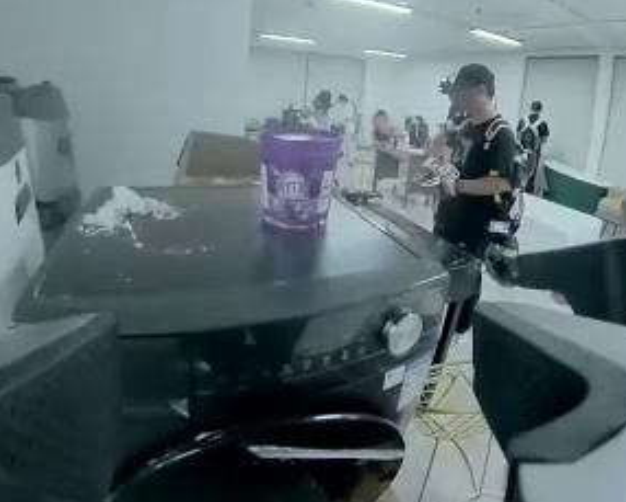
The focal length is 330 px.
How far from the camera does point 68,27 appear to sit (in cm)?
101.2

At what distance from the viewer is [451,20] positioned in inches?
155.59

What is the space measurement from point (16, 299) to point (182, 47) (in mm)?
1315

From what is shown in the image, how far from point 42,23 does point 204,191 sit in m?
1.24

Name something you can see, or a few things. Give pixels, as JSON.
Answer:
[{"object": "round door", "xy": [252, 465]}]

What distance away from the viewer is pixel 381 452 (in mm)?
532

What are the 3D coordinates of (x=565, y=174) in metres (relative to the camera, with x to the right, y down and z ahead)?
(3.941, -0.957, 4.361)

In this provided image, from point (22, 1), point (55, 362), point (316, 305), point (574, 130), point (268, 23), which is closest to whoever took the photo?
point (55, 362)

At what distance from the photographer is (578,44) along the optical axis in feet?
12.54

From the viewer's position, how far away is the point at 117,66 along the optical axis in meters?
1.19

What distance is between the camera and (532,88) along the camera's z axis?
4635mm

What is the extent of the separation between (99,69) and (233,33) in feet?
2.21

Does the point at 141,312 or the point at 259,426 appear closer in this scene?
the point at 141,312

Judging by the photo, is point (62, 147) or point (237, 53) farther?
point (237, 53)

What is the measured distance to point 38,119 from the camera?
2.776ft

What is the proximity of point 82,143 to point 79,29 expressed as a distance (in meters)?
0.53

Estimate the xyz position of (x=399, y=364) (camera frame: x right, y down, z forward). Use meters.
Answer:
(0.132, 0.180, 0.521)

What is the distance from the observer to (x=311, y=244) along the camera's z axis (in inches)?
22.49
